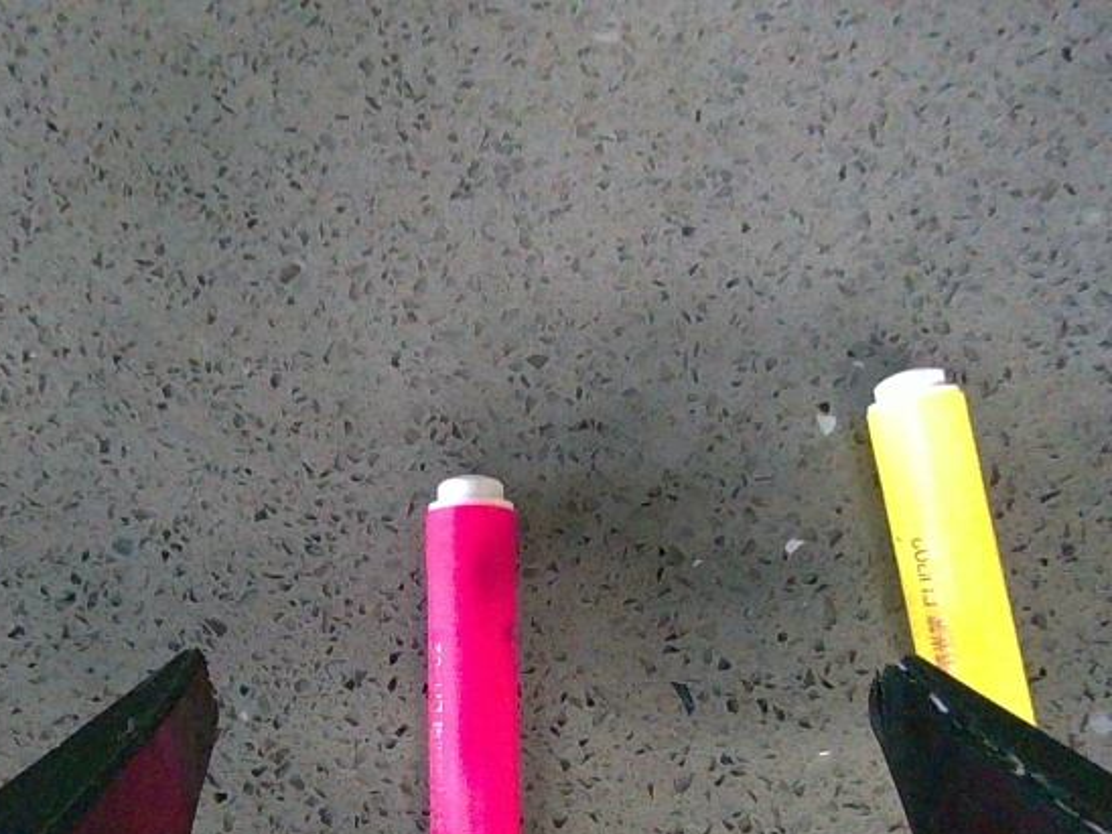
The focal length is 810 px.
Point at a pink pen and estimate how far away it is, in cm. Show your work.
Position in the image: (473, 715)
Opposite edges: (428, 726), (517, 725)
Apparent size = sqrt((517 - 428)**2 + (726 - 725)**2) = 89 px
Actual size ~ 1.5 cm
Distance = focal length * actual size / apparent size = 810 * 1.5 / 89 = 13.7 cm
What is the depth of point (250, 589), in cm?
14.7
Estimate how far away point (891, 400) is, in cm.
13.5
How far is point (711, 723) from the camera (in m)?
0.136
